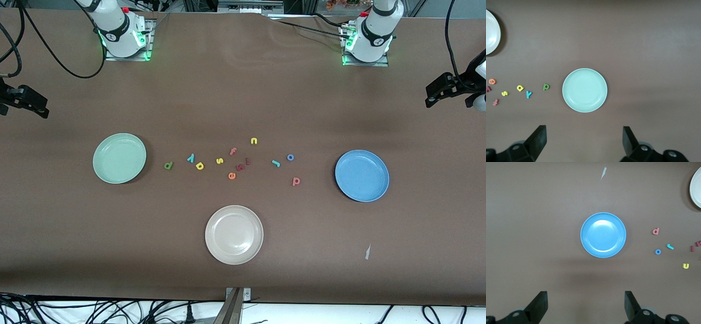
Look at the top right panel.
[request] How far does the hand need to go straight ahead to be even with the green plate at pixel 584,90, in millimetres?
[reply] I'd say 433 millimetres.
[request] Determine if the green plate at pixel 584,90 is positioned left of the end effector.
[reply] yes
